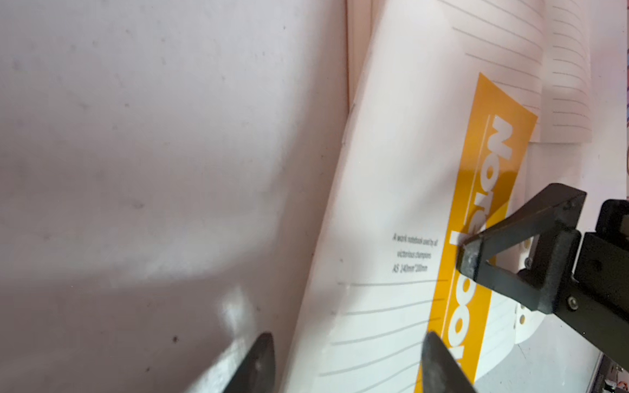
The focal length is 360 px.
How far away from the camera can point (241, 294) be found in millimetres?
107

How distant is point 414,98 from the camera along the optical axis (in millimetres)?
126

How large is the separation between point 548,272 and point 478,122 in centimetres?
8.8

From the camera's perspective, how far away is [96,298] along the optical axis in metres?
0.084

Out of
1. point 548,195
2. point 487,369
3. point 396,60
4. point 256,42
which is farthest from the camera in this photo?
point 487,369

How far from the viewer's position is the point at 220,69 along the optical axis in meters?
0.091

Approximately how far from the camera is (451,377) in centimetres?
7.8

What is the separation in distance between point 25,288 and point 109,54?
0.045m

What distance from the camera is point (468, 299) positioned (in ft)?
0.609

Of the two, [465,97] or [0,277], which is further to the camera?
[465,97]

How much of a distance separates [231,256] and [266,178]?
0.022 meters

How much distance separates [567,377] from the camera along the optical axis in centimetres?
36.5

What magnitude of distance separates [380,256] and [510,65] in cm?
12.5

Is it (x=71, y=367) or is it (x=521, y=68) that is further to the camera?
(x=521, y=68)

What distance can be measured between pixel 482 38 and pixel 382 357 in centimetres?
13.7

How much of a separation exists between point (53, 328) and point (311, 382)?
0.075 meters

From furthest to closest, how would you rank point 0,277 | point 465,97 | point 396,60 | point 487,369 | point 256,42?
point 487,369
point 465,97
point 396,60
point 256,42
point 0,277

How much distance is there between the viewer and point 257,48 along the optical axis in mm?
96

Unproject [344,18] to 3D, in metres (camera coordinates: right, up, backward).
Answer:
(0.010, 0.055, -0.113)

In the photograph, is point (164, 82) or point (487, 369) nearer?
point (164, 82)

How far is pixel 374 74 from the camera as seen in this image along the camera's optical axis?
0.112 metres

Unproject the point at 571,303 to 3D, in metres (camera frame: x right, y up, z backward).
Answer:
(0.141, -0.054, -0.195)

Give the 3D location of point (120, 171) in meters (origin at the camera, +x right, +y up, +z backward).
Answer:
(-0.041, 0.006, -0.082)
